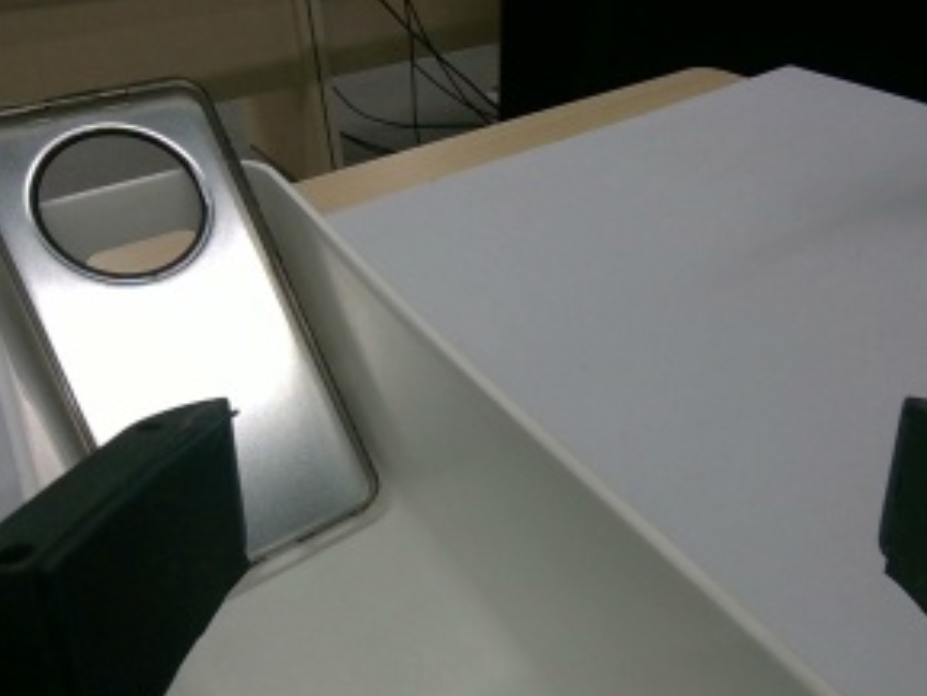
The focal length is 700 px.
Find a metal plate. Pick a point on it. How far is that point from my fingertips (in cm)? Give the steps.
Where the fingertips would meet: pixel (565, 422), depth ~ 11.4 cm
Metal plate: pixel (168, 335), depth ~ 23.1 cm
Ahead = object depth - fingertip depth = 23.1 - 11.4 = 11.7 cm
Right of the fingertips ~ -12.2 cm
Down from the fingertips ~ -2.1 cm
Distance = sqrt(ahead**2 + right**2 + down**2) = sqrt(11.7**2 + (-12.2)**2 + (-2.1)**2) = 17.0 cm
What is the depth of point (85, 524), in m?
0.061
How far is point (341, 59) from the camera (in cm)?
164.9
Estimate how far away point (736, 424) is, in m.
0.290
